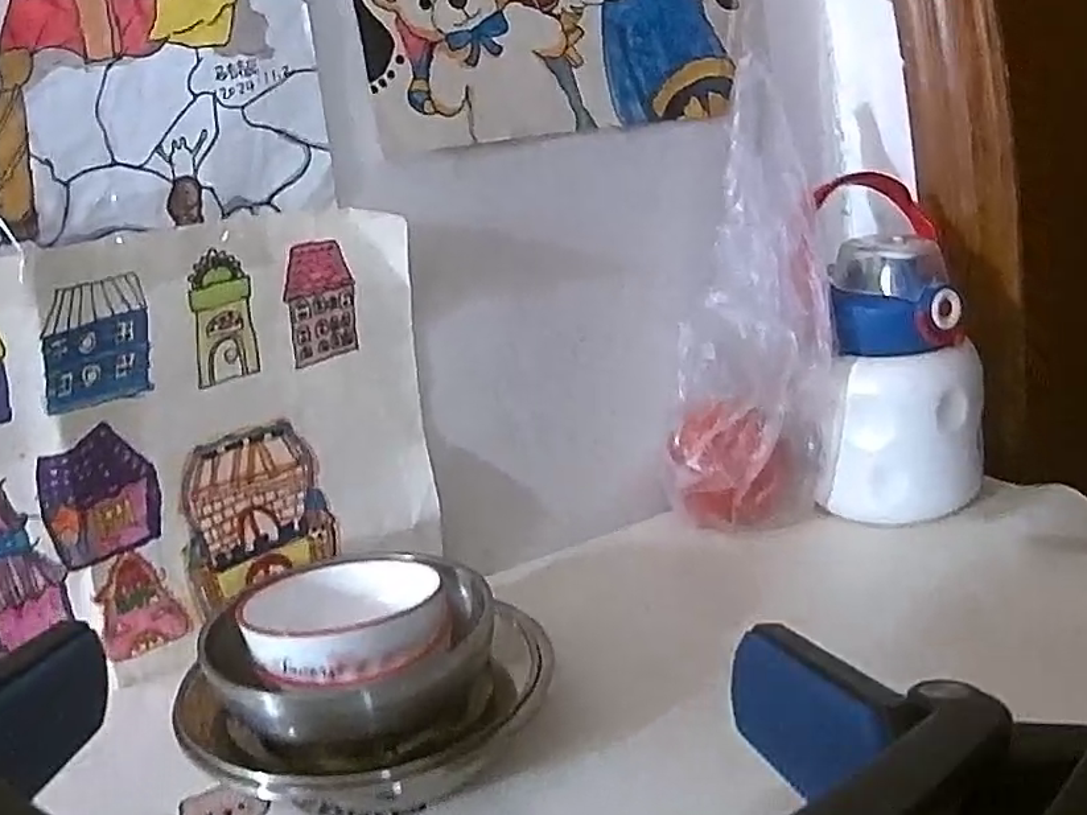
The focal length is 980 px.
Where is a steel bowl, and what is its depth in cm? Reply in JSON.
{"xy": [382, 708], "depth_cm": 36.7}
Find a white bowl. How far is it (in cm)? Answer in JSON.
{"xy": [309, 630], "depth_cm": 36.9}
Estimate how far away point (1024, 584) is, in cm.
42.1
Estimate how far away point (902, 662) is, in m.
0.392
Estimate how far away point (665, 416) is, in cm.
60.0
